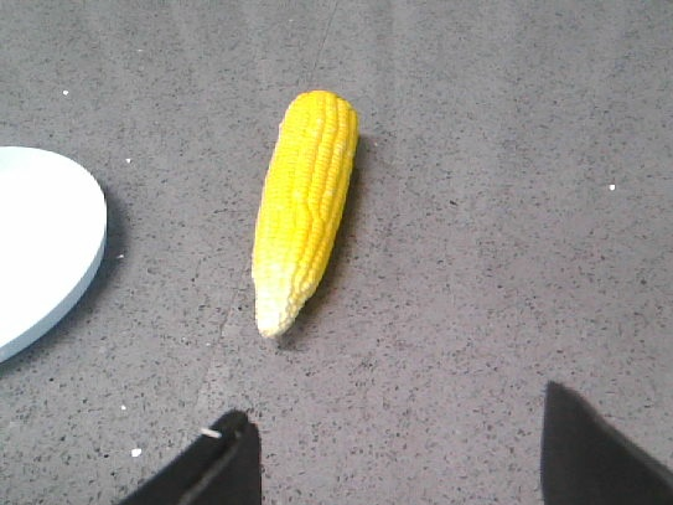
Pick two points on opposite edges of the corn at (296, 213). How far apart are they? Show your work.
Actual span ~ 4.5 cm
Opposite edges: (261, 206), (338, 223)
Span in the image = sqrt((338 - 261)**2 + (223 - 206)**2) = 79 px
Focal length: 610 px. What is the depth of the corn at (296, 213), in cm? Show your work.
Depth = focal length * actual span / span in the image = 610 * 4.5 / 79 = 34.7 cm
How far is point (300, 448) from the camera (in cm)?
29.8
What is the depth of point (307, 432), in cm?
30.3
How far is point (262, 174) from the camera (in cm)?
42.3
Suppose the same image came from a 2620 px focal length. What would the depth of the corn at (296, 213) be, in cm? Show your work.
Depth = focal length * actual span / span in the image = 2620 * 4.5 / 79 = 149.2 cm
